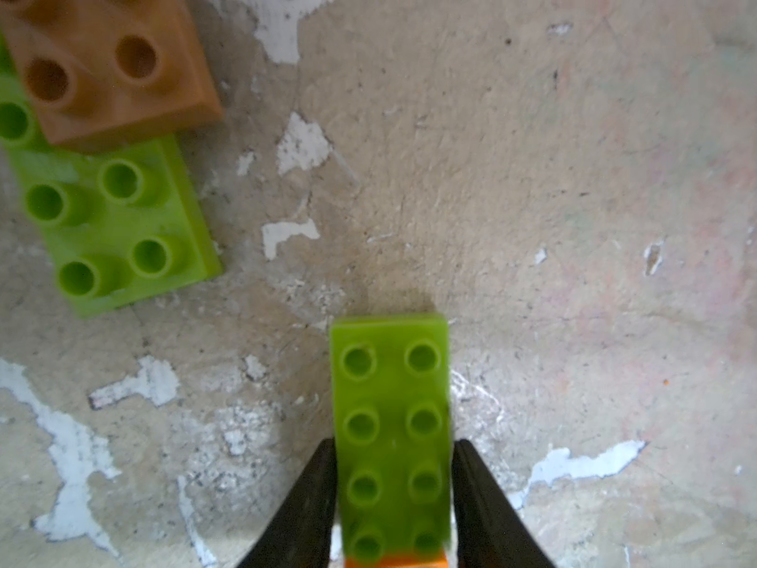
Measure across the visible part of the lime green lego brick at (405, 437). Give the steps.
Real span ≈ 3.0 cm
Edges: (336, 442), (450, 435)
Span in the image = √((450 - 336)² + (442 - 435)²) = 114 px
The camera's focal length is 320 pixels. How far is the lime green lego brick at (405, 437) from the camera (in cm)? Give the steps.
Distance from the camera = focal length × real span / span in the image = 320 × 3.0 / 114 = 8.4 cm
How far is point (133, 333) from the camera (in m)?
0.087
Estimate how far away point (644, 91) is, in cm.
9.5
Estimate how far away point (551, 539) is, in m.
0.111
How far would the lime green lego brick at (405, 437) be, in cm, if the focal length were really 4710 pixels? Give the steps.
Distance from the camera = focal length × real span / span in the image = 4710 × 3.0 / 114 = 123.9 cm
